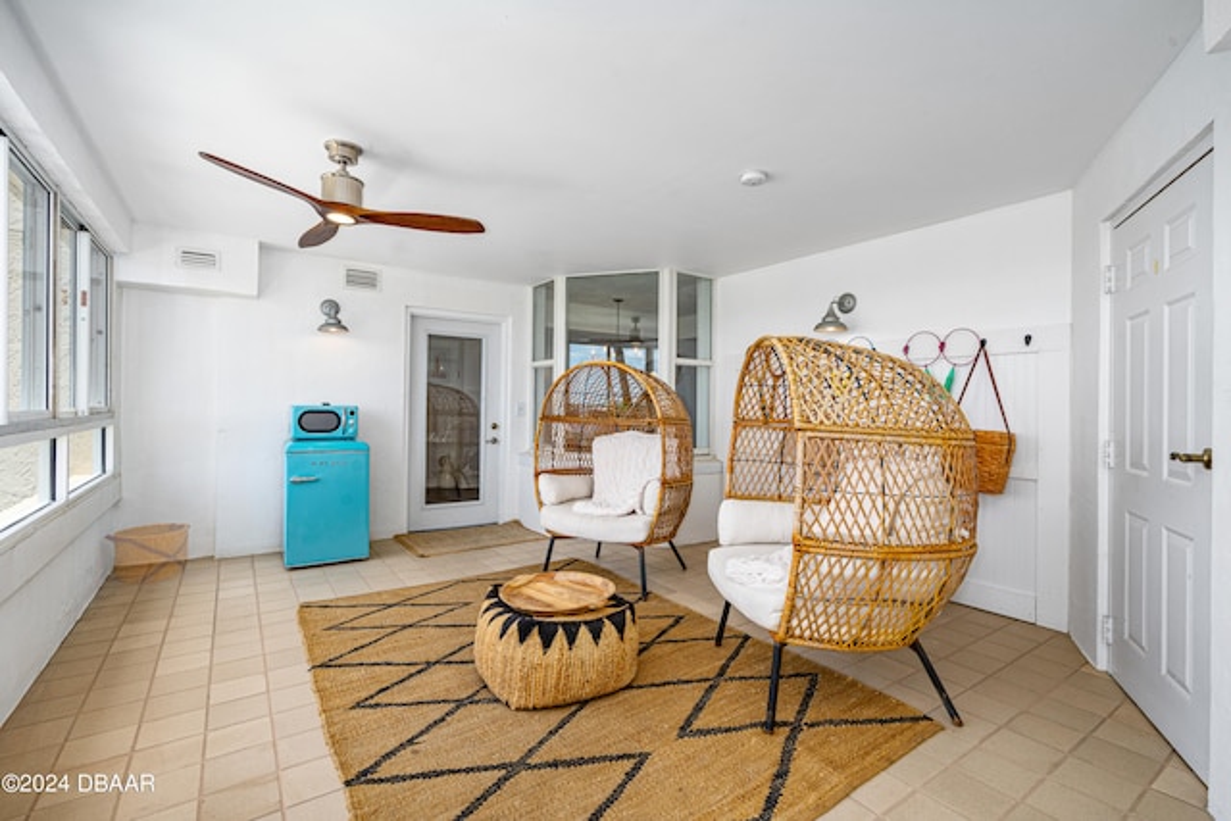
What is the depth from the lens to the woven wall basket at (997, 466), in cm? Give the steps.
Edge pixels: (995, 430), (995, 495)
Actual size across the line of sight ≈ 35.6 cm
Apparent size = 495 − 430 = 65 px
Focal length ≈ 570 px
Depth = focal length × actual size / apparent size = 570 × 35.6 / 65 = 312.2 cm
